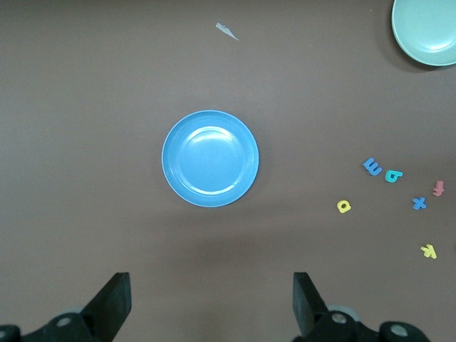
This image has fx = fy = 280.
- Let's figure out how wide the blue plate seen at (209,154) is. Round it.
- 20 cm.
